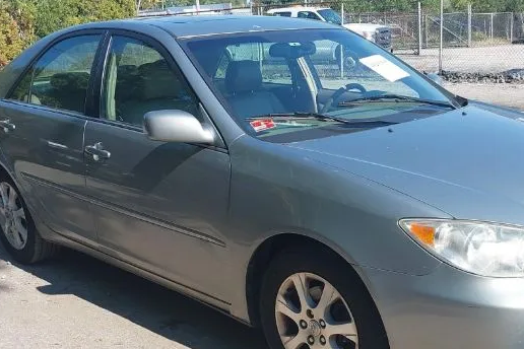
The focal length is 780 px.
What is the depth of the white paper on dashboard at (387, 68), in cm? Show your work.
Edges: (359, 60), (409, 75)
True size ≈ 32.2 cm
Apparent size = √((409 − 359)² + (75 − 60)²) = 52 px
Depth = focal length × true size ÷ apparent size = 780 × 32.2 ÷ 52 = 483.0 cm
